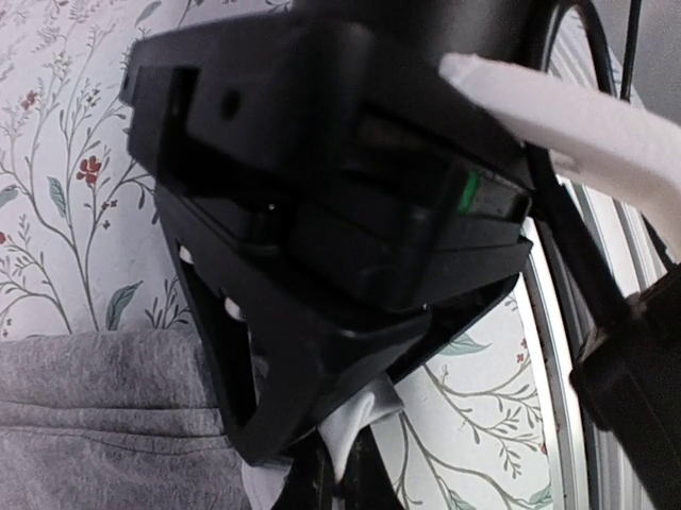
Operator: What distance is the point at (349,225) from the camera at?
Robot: 4.6 centimetres.
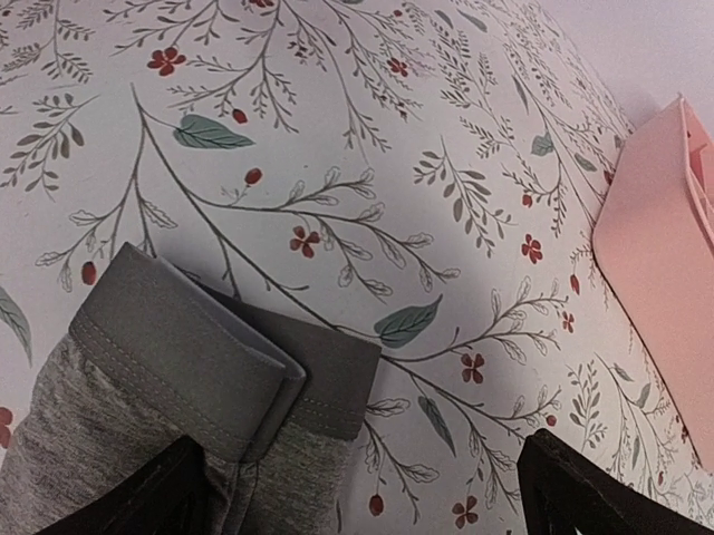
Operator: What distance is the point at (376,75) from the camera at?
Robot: 18.9 centimetres.
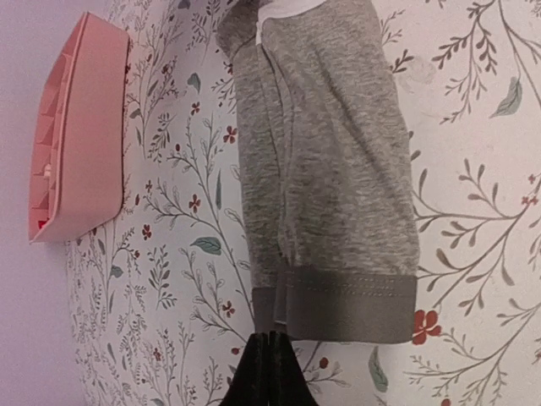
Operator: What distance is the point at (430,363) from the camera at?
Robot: 11.8 centimetres.
